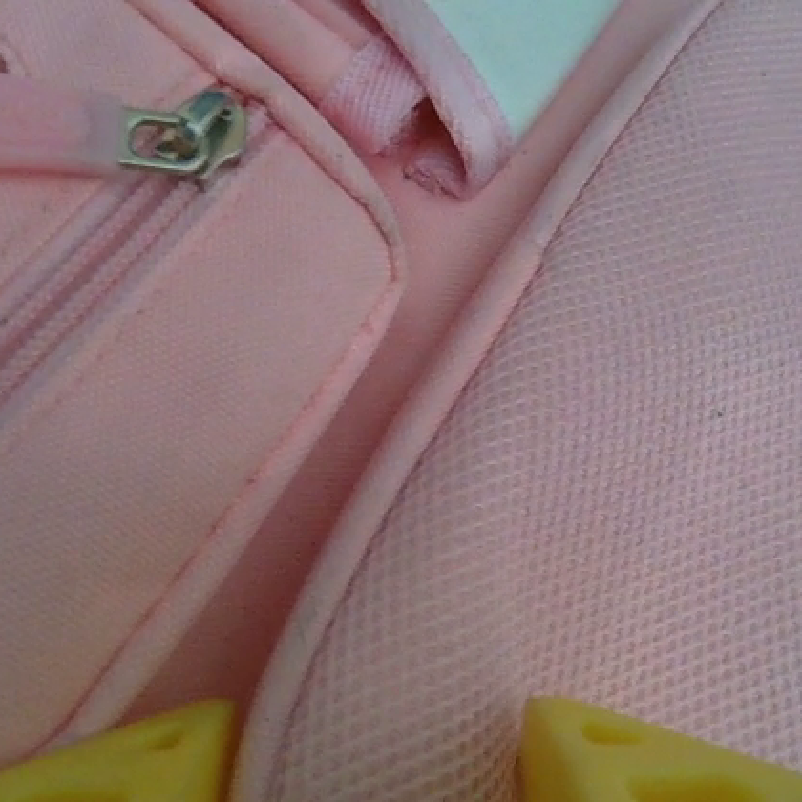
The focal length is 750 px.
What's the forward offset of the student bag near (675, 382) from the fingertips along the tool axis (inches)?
around 1.3 inches

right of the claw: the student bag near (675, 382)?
yes

